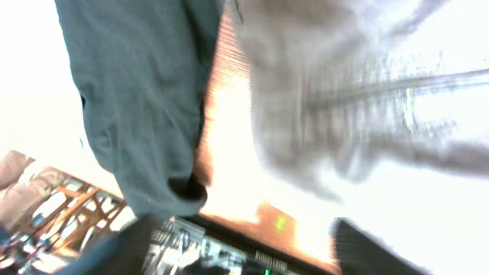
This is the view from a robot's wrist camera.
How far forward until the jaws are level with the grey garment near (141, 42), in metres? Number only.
0.129
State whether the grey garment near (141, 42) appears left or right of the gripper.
left
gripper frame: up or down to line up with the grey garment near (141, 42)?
up
